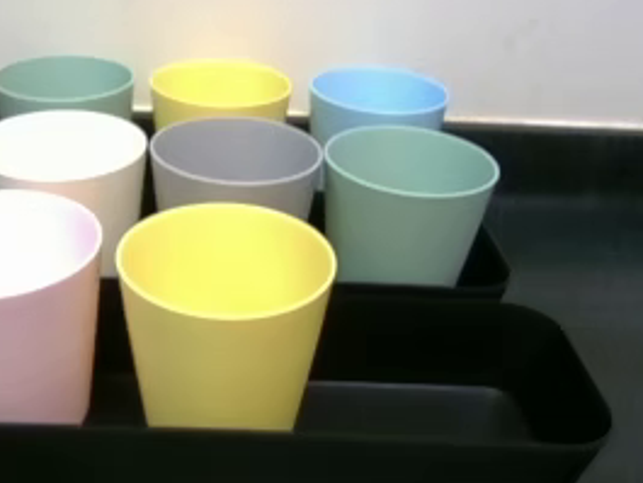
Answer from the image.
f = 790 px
- What distance separates point x=42, y=411 from point x=340, y=212, in inches? A rough figure will do.
- 6 inches.
- Find the difference in distance from the camera, point x=634, y=472 versus point x=229, y=382. In inches, please. A rough figure will do.
- 3 inches.
- distance from camera to point x=42, y=411, in inches? A rough figure will do.
- 11 inches.
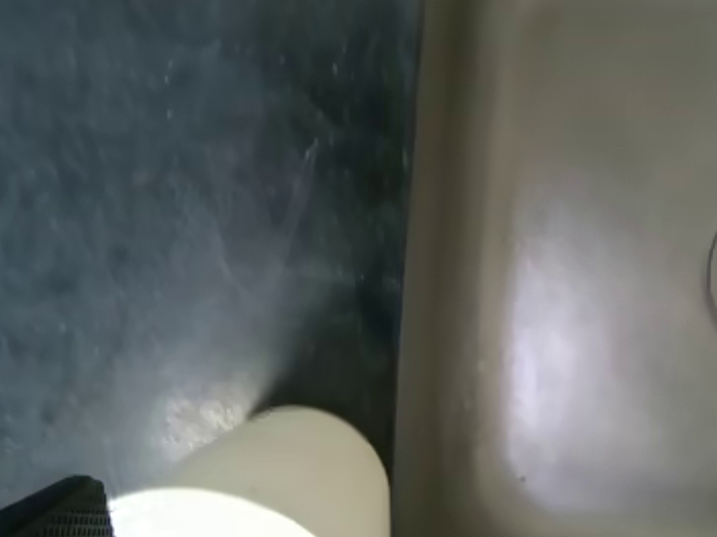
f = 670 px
- What distance separates point x=94, y=21 from point x=683, y=188, in inches? A rough figure will do.
- 12 inches.
- Find the difference in distance from the camera, point x=523, y=52 versus point x=94, y=21. In inches, please. A rough figure will do.
- 6 inches.
- distance from camera to point x=566, y=256, in inches? A rough figure will do.
- 15 inches.
